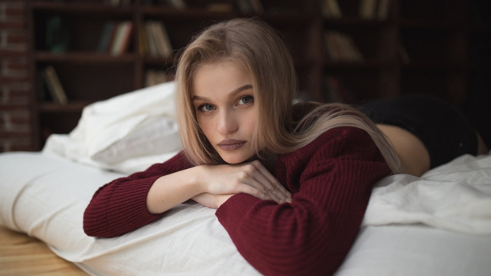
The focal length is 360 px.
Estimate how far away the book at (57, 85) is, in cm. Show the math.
Edge pixels: (46, 66), (64, 105)
Actual size ≈ 31.4 cm
Size in the image = sqrt((64 - 46)^2 + (105 - 66)^2) = 43 px
Distance from the camera = focal length * actual size / size in the image = 360 * 31.4 / 43 = 262.9 cm
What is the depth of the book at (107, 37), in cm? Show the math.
Edge pixels: (111, 20), (101, 53)
Actual size ≈ 25.5 cm
Size in the image = sqrt((111 - 101)^2 + (53 - 20)^2) = 34 px
Distance from the camera = focal length * actual size / size in the image = 360 * 25.5 / 34 = 270.0 cm
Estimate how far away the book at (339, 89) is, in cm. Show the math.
Edge pixels: (327, 75), (349, 104)
Actual size ≈ 30.8 cm
Size in the image = sqrt((349 - 327)^2 + (104 - 75)^2) = 36 px
Distance from the camera = focal length * actual size / size in the image = 360 * 30.8 / 36 = 308.0 cm
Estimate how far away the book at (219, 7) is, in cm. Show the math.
Edge pixels: (207, 7), (231, 7)
Actual size ≈ 19.2 cm
Size in the image = 231 - 207 = 24 px
Distance from the camera = focal length * actual size / size in the image = 360 * 19.2 / 24 = 288.0 cm
